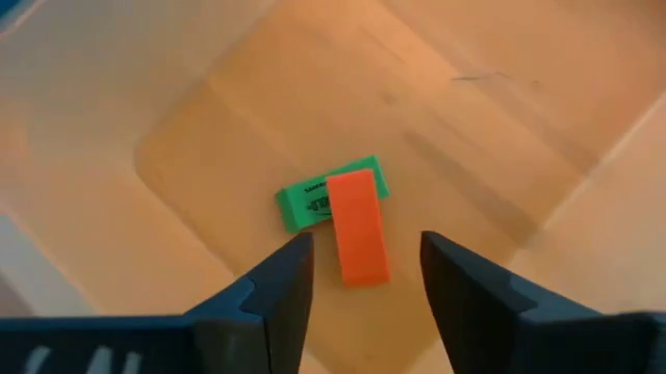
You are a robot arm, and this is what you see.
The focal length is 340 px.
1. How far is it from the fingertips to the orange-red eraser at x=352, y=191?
3.8 centimeters
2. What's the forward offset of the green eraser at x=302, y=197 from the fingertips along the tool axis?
4.3 centimeters
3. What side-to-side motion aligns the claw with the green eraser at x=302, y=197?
left 2.7 centimeters
